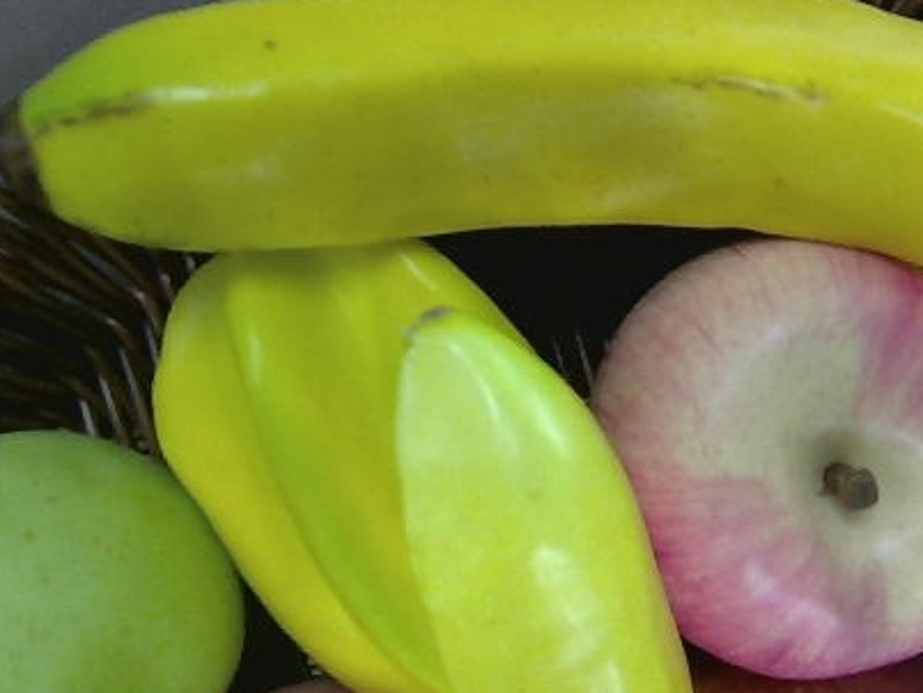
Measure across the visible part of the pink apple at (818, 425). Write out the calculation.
True size ≈ 7.7 cm
Edges: (748, 244), (908, 657)
Apparent size = sqrt((908 - 748)^2 + (657 - 244)^2) = 443 px
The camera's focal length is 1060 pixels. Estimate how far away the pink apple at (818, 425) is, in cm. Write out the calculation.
Depth = focal length * true size / apparent size = 1060 * 7.7 / 443 = 18.4 cm
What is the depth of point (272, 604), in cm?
19.3
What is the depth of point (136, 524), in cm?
18.2
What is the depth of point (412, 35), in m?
0.159
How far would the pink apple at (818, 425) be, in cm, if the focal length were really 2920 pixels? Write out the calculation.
Depth = focal length * true size / apparent size = 2920 * 7.7 / 443 = 50.8 cm
